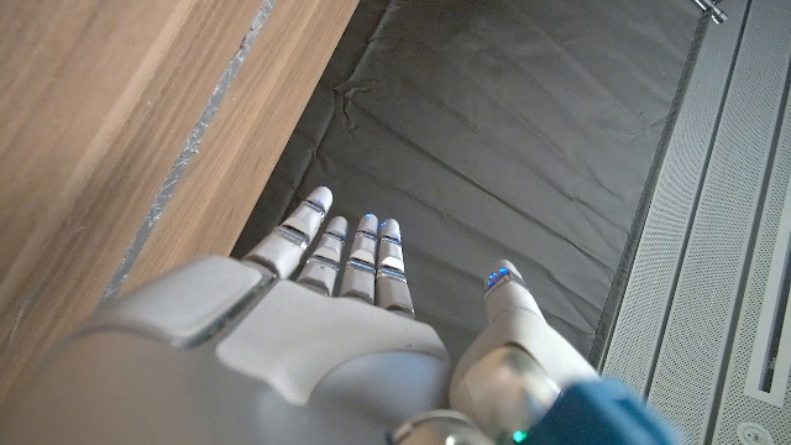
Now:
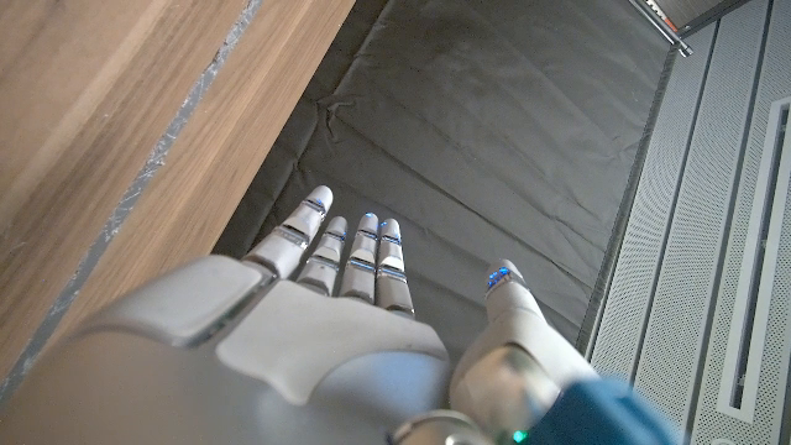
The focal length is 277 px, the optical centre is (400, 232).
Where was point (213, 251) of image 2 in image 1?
[238, 239]
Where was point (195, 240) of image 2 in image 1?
[224, 228]
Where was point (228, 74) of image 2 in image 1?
[253, 61]
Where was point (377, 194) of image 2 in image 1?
[395, 179]
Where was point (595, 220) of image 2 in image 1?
[618, 201]
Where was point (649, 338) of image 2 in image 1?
[672, 319]
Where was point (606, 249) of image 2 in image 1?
[629, 230]
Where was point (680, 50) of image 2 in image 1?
[713, 16]
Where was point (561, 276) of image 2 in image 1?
[583, 258]
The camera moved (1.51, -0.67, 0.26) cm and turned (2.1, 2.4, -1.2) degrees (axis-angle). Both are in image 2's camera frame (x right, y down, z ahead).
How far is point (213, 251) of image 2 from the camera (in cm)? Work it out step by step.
In image 1: (238, 239)
Lens distortion: small
Corrected for the turn = (238, 239) rotated by (-2.1, -2.4, 1.2) degrees = (222, 246)
Parallax in x = 222 − 213 = 9 px, too small to triangulate
Depth ≈ 46.3 cm
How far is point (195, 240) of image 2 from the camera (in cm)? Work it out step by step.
In image 1: (224, 228)
Lens distortion: small
Corrected for the turn = (224, 228) rotated by (-2.1, -2.4, 1.2) degrees = (207, 234)
Parallax in x = 207 − 195 = 12 px
Pixels from centre = 207 − 400 = -193 px
Depth = (focal length × move right − pixels from centre × move ahead) / parallax = (277 × 1.51 − (-193) × 0.26) / 12 = (418.27 − (-50.18)) / 12 = 468.45 / 12 = 39.0 cm
